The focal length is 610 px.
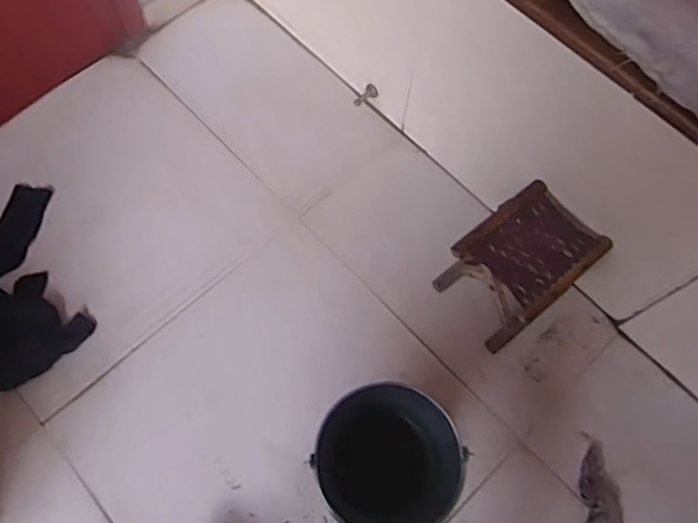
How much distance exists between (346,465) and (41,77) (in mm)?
1354

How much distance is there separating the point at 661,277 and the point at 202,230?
1.099 metres

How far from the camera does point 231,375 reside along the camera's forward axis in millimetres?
1470

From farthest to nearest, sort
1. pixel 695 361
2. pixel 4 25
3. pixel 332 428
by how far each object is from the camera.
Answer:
pixel 4 25 > pixel 695 361 > pixel 332 428

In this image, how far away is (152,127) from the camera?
66.11 inches

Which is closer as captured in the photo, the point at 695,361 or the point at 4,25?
the point at 695,361

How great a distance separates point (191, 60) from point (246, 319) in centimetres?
81.8

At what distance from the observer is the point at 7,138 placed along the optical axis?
5.433 ft

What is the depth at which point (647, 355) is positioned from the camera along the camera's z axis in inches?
59.32

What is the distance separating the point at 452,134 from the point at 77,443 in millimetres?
1178

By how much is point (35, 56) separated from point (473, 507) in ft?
5.296

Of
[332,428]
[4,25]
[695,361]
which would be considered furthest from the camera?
[4,25]

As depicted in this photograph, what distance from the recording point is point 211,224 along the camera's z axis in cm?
158.0

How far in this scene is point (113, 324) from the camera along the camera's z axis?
58.67 inches

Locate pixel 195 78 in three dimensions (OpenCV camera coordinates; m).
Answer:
(-0.449, -0.537, 1.756)

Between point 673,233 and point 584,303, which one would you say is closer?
point 673,233

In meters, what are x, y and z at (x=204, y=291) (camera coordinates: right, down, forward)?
(-0.363, 0.075, 1.517)

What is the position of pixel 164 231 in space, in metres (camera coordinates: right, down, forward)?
(-0.482, -0.079, 1.573)

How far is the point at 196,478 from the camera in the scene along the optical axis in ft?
4.514

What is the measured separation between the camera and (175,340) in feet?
4.834

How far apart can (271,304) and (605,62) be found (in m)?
0.925

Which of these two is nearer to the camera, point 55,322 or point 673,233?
point 673,233

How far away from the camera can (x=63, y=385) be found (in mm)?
1423
